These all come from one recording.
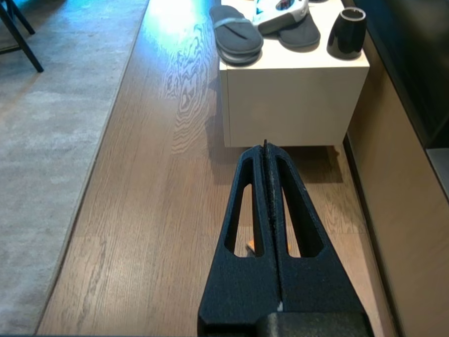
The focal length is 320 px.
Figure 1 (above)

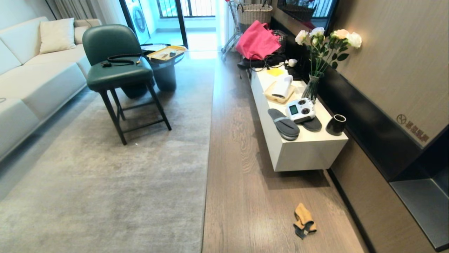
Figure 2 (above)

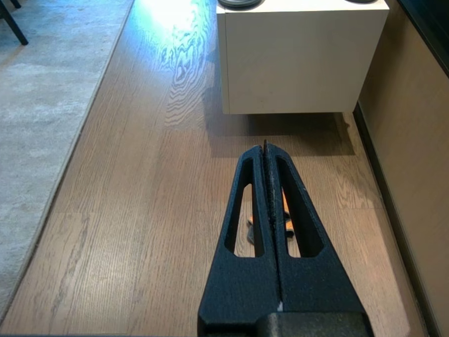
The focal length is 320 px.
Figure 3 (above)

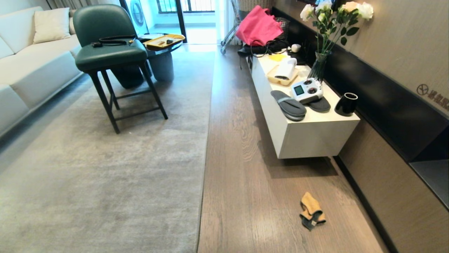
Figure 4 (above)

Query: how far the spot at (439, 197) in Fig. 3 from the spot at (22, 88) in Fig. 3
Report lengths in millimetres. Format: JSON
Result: {"estimate_mm": 1374}
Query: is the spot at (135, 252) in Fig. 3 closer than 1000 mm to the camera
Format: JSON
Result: {"estimate": true}
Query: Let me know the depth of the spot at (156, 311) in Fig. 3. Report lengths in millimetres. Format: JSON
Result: {"estimate_mm": 709}
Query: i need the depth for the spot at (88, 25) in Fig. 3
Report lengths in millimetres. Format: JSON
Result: {"estimate_mm": 1491}
